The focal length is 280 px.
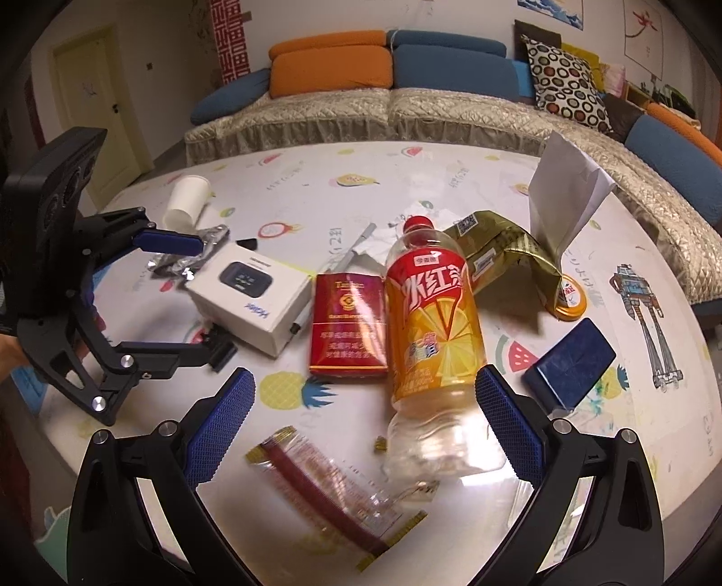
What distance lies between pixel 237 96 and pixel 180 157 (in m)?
1.719

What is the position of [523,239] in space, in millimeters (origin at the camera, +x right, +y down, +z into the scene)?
(123, -43, 187)

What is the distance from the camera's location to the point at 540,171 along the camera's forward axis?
0.682ft

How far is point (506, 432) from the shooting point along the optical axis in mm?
79

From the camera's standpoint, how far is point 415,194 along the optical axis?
1.206 feet

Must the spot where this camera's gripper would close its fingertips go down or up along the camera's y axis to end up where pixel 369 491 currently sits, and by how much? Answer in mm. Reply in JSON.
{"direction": "down", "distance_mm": 84}

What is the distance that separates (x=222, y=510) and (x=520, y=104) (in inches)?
74.46

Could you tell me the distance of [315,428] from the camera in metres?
0.180

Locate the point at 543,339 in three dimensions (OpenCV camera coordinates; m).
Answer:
(0.161, 0.041, 0.210)

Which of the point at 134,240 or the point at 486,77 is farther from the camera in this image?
the point at 486,77

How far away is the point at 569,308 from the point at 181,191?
520 mm

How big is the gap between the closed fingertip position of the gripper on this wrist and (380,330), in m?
0.066

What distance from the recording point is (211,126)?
1016 millimetres

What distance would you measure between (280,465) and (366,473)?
56 millimetres

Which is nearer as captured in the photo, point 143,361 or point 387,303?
point 143,361

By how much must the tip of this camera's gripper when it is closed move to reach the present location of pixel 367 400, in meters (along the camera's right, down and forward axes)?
(0.001, 0.041, 0.062)

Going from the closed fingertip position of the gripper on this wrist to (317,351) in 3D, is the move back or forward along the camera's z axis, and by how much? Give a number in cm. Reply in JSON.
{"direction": "forward", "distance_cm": 6.0}

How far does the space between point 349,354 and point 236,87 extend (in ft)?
5.570

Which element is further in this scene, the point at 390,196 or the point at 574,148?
the point at 390,196

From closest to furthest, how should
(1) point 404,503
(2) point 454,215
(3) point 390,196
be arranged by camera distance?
(1) point 404,503, (2) point 454,215, (3) point 390,196

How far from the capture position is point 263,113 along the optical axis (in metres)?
0.997

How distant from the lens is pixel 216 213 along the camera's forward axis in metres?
0.379

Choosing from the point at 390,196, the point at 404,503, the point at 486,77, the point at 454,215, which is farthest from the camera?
the point at 486,77

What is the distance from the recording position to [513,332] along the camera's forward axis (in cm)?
21.8

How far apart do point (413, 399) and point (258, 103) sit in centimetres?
174.5

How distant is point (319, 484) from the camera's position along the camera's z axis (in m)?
0.135

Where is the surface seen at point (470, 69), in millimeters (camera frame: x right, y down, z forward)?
(623, -1320, 1131)
